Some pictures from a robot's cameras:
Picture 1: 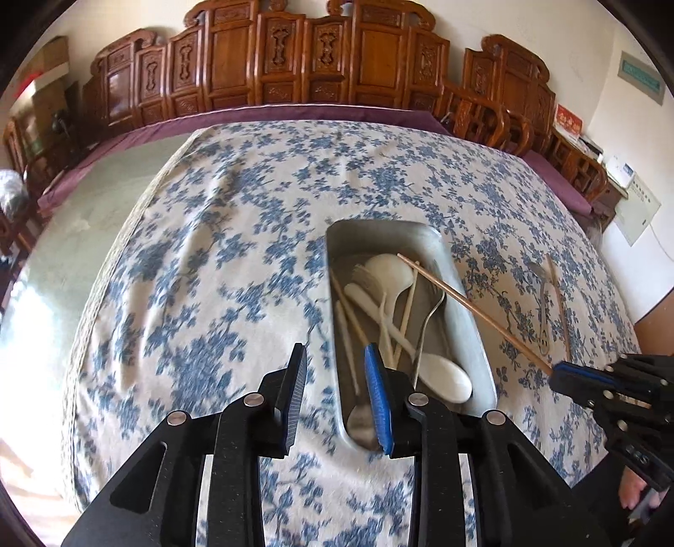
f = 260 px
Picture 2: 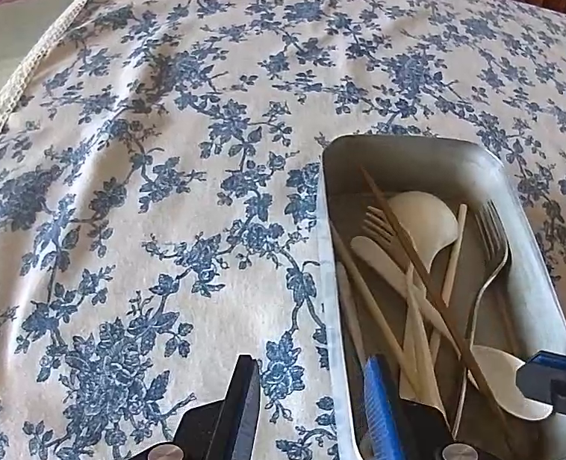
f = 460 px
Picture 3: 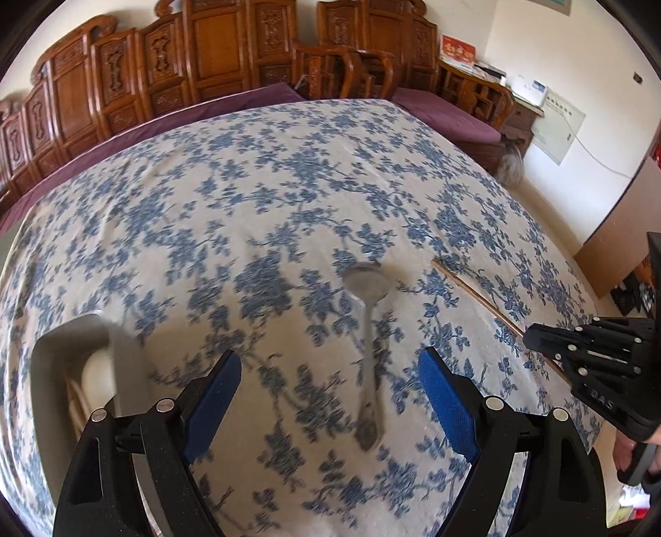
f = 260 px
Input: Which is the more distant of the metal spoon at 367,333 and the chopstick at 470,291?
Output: chopstick
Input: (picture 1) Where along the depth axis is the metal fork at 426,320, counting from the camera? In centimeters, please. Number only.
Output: 24.3
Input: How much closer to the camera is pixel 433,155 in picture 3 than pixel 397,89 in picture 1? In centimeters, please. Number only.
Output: 55.9
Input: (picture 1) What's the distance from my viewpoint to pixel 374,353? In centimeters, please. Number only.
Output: 11.7
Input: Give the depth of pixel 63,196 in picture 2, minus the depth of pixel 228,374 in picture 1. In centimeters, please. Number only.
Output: 11.3
